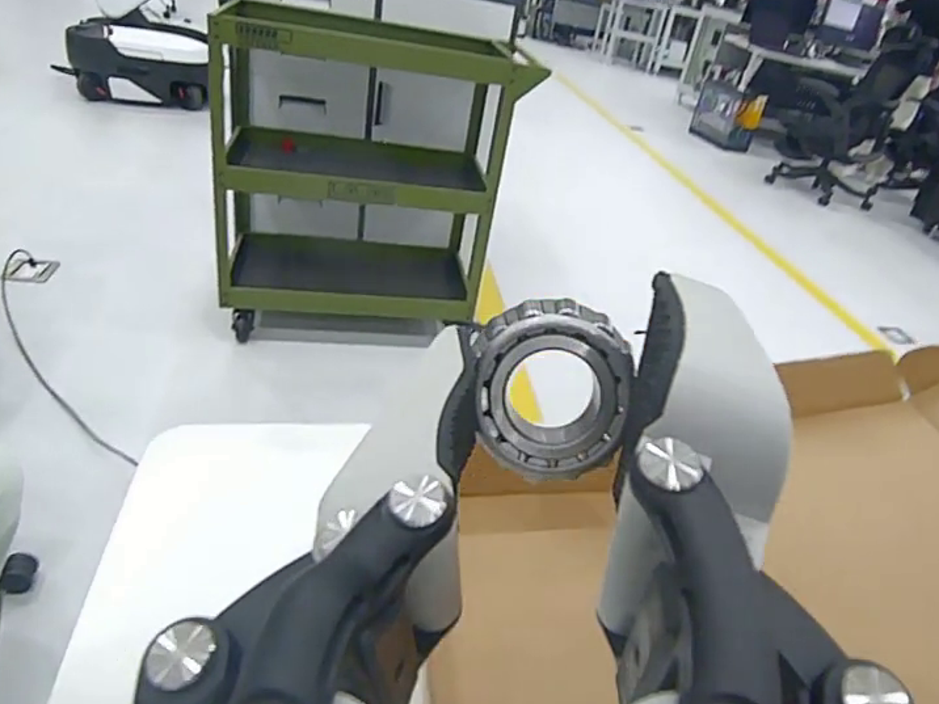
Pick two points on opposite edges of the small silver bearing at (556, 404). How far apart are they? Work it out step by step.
Actual size ≈ 3.5 cm
Edges: (556, 300), (556, 477)
Size in pixels = 477 − 300 = 177 px
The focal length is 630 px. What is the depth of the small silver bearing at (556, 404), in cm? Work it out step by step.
Depth = focal length × actual size / size in pixels = 630 × 3.5 / 177 = 12.5 cm
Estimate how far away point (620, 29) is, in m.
5.588
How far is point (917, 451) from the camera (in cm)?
47.6
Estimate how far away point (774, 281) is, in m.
2.452
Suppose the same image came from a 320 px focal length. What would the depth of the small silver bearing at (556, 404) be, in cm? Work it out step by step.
Depth = focal length × actual size / size in pixels = 320 × 3.5 / 177 = 6.3 cm
